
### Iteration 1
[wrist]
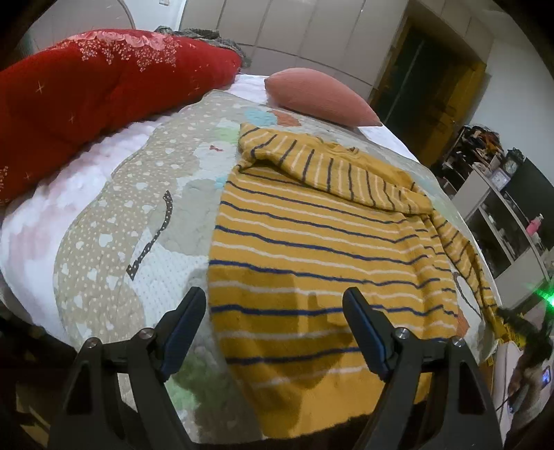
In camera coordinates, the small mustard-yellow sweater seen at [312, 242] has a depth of 24.3 centimetres.
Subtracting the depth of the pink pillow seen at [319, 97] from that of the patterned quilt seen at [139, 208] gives -36.5 centimetres.
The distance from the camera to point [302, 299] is 18.1 centimetres.

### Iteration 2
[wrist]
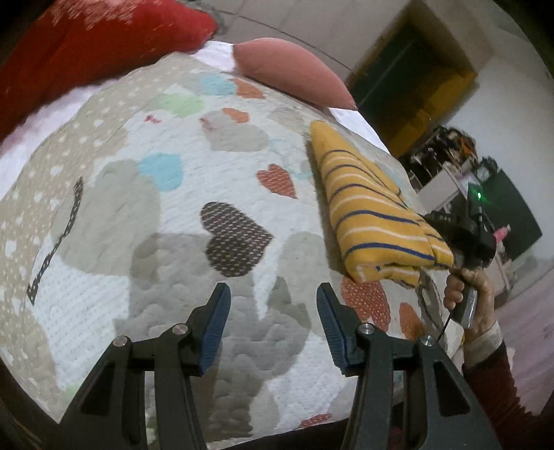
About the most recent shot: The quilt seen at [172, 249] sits 15.8 centimetres from the camera.
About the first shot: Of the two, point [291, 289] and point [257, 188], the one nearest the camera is point [291, 289].
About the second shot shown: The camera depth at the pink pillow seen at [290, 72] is 47.9 centimetres.
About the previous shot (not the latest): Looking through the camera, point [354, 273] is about 22.7 centimetres away.
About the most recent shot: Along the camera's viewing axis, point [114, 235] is 13.5 centimetres out.
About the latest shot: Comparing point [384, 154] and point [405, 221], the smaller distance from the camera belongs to point [405, 221].
